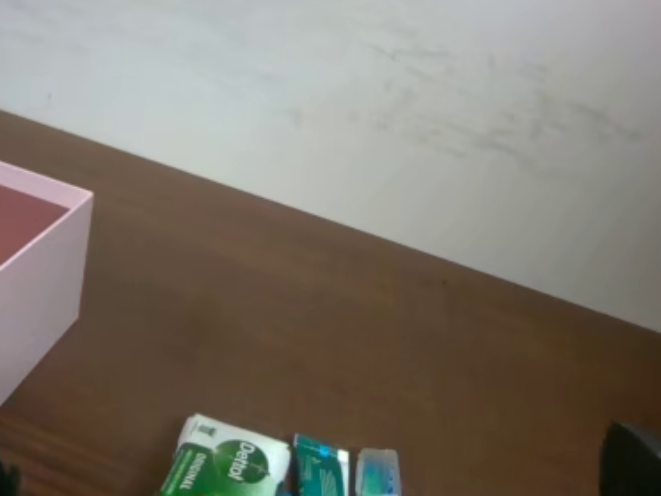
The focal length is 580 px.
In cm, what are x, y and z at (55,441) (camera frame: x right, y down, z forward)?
(-14.0, 9.9, 28.0)

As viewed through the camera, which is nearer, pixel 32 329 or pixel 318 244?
pixel 32 329

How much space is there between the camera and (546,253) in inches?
25.17

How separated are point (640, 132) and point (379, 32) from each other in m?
0.270

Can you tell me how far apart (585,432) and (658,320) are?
282mm

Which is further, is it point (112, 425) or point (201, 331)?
point (201, 331)

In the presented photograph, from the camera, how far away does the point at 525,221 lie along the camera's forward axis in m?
0.627

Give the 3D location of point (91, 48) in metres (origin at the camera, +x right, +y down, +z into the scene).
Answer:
(-0.252, -0.209, 0.586)

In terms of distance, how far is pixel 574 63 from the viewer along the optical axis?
55.8 centimetres

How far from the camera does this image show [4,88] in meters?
0.612

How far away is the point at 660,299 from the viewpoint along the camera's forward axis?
651 millimetres

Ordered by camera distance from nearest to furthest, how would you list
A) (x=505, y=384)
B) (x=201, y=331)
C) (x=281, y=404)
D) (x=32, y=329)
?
(x=32, y=329)
(x=281, y=404)
(x=201, y=331)
(x=505, y=384)

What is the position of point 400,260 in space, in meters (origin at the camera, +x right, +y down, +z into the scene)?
(0.071, 0.013, 0.605)

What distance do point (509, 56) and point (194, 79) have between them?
310mm

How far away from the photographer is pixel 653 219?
2.019 ft

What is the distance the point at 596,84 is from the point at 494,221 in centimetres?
16.1

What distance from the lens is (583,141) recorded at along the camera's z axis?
1.929ft

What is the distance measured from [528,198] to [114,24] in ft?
1.517

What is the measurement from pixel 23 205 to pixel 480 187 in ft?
1.458

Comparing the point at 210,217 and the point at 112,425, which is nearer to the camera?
the point at 112,425

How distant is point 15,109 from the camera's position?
62.2 cm

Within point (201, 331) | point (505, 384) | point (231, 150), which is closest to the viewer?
point (201, 331)

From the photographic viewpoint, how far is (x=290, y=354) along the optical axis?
0.408m
